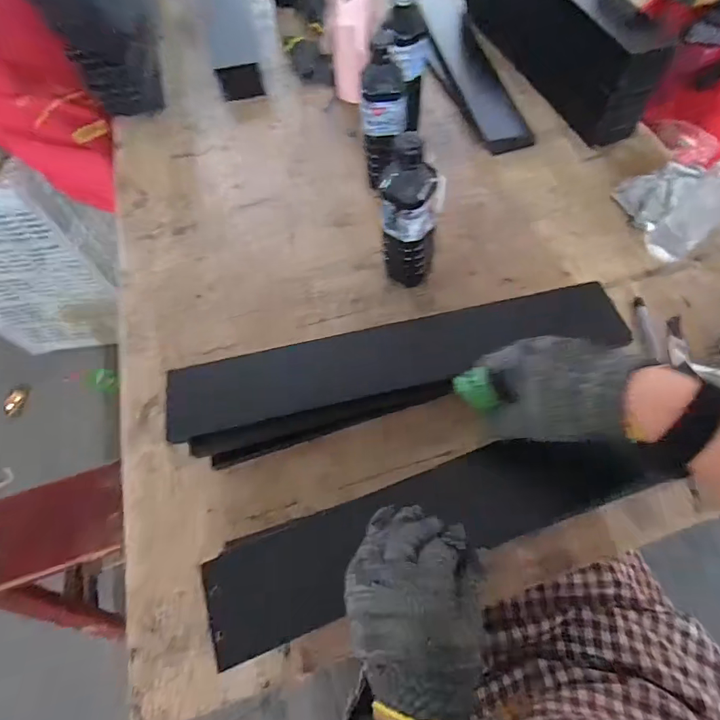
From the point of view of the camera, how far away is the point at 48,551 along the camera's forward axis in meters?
0.754

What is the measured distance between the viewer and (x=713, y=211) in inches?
19.95

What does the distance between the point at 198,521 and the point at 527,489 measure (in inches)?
13.79

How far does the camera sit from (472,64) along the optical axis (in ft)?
2.406

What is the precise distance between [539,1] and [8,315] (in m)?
1.493

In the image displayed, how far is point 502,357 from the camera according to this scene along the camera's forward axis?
35.3 cm

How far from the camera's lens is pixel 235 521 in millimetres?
479

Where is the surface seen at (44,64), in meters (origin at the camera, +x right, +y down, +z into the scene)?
(-0.645, -0.609, 0.904)

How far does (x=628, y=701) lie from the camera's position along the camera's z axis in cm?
37.1

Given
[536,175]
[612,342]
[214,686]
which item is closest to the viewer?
[214,686]

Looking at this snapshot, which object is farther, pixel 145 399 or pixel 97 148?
pixel 97 148

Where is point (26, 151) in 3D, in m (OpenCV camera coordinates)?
(-0.723, -0.457, 0.968)

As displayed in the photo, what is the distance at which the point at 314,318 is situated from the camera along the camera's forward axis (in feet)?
1.938

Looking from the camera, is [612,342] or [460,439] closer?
[460,439]

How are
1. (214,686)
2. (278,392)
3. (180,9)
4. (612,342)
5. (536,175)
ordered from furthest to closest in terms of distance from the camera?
1. (180,9)
2. (536,175)
3. (278,392)
4. (612,342)
5. (214,686)

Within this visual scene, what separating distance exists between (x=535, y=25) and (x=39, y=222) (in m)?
1.162

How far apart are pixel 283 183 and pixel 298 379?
35.6 centimetres

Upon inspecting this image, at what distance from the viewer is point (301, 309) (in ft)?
1.963

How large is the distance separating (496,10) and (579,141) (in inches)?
14.82

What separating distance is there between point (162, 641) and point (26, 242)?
1071 millimetres

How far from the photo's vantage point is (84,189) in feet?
3.532

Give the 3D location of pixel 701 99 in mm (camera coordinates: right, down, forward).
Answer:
(629, -478, 734)

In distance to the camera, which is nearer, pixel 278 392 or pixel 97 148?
pixel 278 392
